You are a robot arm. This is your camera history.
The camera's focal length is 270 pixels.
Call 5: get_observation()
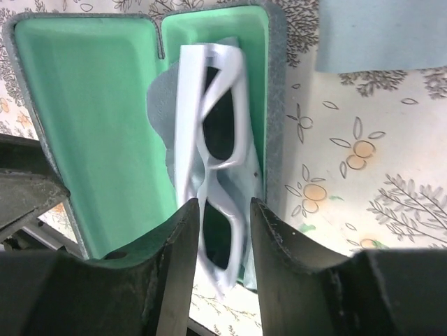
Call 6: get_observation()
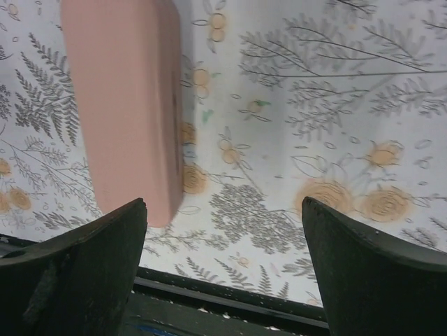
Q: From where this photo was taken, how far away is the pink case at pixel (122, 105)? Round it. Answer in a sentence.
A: The camera is 18 centimetres from the pink case at pixel (122, 105).
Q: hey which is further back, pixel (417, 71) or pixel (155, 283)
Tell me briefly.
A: That's pixel (155, 283).
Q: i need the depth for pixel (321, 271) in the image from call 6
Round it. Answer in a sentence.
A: Pixel (321, 271) in the image from call 6 sits about 12 centimetres away.
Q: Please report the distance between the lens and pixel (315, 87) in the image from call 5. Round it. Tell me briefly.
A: Maybe 13 centimetres.
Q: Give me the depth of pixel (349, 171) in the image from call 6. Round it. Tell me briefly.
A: Roughly 19 centimetres.
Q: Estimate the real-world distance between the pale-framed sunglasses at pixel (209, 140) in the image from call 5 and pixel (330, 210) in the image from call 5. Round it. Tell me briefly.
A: Approximately 8 centimetres.
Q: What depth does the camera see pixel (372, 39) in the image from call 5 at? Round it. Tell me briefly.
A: 12 centimetres.
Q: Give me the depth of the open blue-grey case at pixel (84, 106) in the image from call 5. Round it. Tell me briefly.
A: About 14 centimetres.
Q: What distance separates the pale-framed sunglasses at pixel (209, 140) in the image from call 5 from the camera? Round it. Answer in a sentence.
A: The pale-framed sunglasses at pixel (209, 140) in the image from call 5 sits about 13 centimetres away.
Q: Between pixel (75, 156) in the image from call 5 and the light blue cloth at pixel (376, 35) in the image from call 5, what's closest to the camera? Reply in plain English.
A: The light blue cloth at pixel (376, 35) in the image from call 5, by the look of it.
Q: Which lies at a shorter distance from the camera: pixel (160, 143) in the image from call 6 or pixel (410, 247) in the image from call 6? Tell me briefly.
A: Pixel (410, 247) in the image from call 6 is closest.
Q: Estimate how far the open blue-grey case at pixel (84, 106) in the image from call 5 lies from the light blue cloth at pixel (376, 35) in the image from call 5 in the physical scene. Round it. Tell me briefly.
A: 14 centimetres or so.
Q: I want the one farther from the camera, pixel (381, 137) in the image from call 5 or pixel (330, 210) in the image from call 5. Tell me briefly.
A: Pixel (330, 210) in the image from call 5 is deeper.
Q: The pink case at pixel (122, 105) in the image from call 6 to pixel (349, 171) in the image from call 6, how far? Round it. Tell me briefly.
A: Roughly 16 centimetres.
